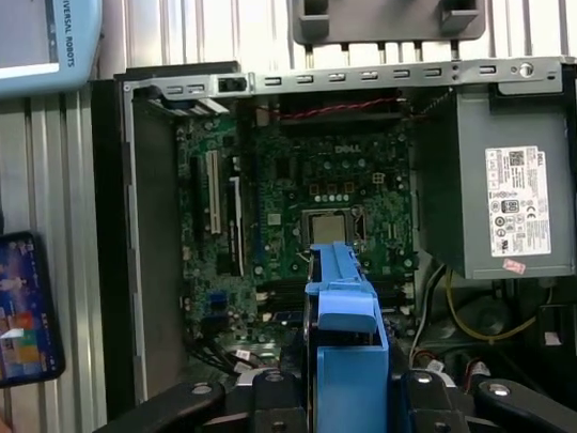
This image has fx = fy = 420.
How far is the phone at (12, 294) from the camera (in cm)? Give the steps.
Physical span ≈ 16.5 cm
Endpoints: (1, 235), (29, 383)
Span in pixels = sqrt((29 - 1)^2 + (383 - 235)^2) = 151 px
Depth = focal length * physical span / span in pixels = 420 * 16.5 / 151 = 45.9 cm
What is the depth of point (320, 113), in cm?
29.9
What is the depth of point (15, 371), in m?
0.458
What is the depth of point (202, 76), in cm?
29.1
